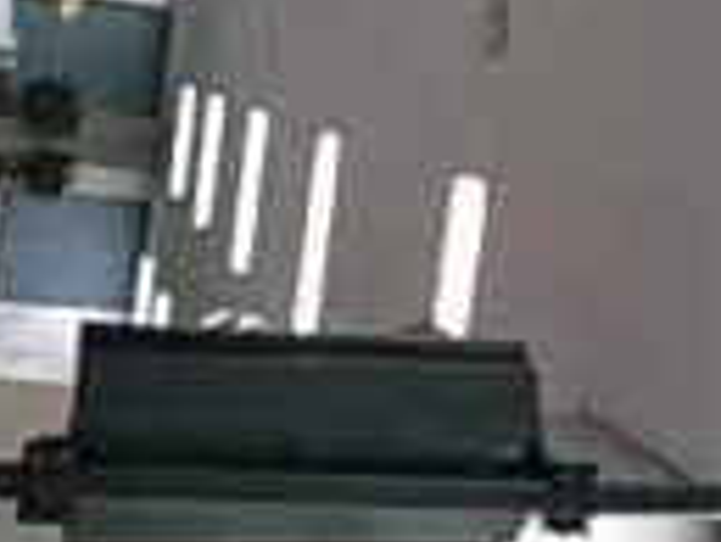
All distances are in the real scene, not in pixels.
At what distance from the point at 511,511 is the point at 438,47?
339.0 cm

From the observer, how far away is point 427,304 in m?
4.832

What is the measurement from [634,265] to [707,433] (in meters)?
0.588

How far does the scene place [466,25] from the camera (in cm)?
470.3

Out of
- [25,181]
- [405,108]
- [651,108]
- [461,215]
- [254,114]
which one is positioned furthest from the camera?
[25,181]

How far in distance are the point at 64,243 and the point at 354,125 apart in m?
5.164

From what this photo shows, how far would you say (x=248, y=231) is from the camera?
25.561 ft

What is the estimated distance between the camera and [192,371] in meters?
1.758

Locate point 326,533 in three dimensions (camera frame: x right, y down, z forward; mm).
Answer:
(-47, 380, 1813)

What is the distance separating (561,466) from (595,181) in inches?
73.01

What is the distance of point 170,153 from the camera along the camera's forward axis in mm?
10517

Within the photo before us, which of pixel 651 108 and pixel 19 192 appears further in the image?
pixel 19 192

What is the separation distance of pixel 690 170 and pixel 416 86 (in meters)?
2.310

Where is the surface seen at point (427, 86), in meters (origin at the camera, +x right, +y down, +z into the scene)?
(0.286, -0.785, 5.064)

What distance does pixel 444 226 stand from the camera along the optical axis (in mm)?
4745

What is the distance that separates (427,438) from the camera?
1833mm

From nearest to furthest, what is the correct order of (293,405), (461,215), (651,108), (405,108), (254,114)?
(293,405) → (651,108) → (461,215) → (405,108) → (254,114)

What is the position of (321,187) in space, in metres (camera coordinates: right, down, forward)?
(-0.202, -0.454, 6.412)

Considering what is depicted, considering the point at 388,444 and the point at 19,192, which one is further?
the point at 19,192

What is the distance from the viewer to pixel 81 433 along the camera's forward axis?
5.534ft

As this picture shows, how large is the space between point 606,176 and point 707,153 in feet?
1.777

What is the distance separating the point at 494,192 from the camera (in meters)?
4.292

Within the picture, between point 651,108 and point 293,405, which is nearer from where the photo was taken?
point 293,405
